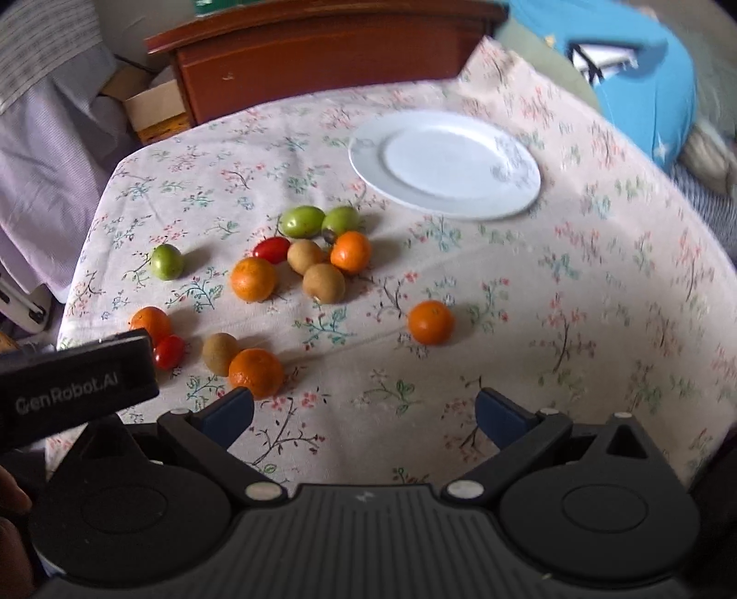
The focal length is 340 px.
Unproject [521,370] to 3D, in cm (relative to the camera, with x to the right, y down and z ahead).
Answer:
(10.5, 4.0, 21.1)

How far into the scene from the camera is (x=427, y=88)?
0.422 m

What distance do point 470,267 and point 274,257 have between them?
0.505 feet

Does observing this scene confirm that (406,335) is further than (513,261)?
No

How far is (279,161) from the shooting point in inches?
13.40

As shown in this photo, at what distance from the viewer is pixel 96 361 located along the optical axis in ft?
0.241

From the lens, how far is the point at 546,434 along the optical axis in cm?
7.3

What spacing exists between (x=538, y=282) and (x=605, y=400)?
0.356ft

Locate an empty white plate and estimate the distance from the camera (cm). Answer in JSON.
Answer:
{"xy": [444, 164], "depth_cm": 33.0}

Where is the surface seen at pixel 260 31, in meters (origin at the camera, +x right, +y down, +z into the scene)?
(-0.130, -0.350, 0.310)

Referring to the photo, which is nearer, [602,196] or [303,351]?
[303,351]

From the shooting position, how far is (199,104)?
14.72 inches

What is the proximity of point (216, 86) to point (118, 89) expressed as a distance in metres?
0.292

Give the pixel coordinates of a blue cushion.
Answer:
(645, 92)

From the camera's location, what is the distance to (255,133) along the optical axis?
382mm

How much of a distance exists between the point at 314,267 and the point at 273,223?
3.25 inches

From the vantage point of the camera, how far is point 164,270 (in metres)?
0.246

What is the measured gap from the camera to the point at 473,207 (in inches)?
11.22

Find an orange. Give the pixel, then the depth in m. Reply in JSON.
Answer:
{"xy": [256, 372], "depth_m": 0.189}

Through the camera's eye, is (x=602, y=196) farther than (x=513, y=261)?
Yes
